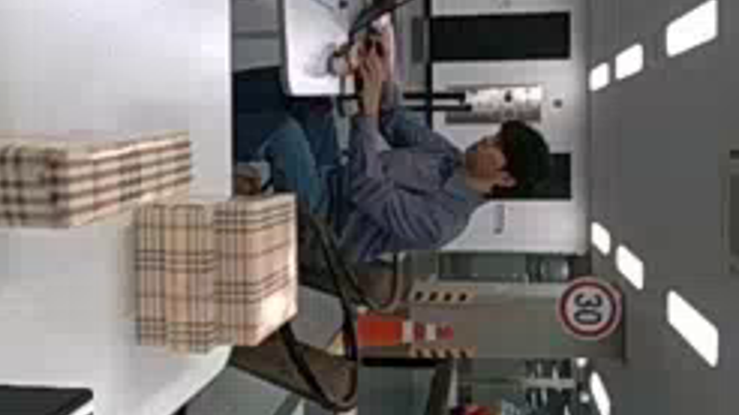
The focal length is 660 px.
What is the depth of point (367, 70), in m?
1.772
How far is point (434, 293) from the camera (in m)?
8.504
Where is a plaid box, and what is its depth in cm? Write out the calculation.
Position in the image: (1, 181)
Edges: (24, 141), (27, 228)
Apparent span = √((27 - 24)² + (228 - 141)²) = 87 px
Actual span ≈ 3.3 cm
Depth = focal length · actual span / apparent span = 660 · 3.3 / 87 = 25.0 cm
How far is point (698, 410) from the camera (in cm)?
516.7
